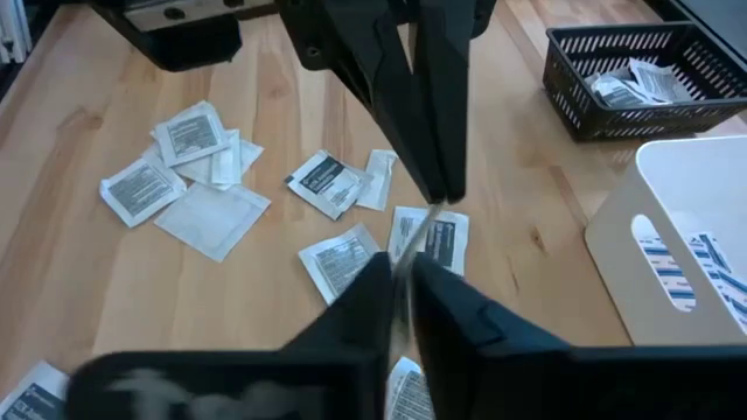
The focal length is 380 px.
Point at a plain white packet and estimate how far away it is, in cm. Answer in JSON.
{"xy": [335, 257], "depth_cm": 26.9}
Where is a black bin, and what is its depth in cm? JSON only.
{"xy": [590, 50], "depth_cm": 36.6}
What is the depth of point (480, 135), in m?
0.343
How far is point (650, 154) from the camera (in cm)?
23.6
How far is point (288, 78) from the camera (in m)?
0.379
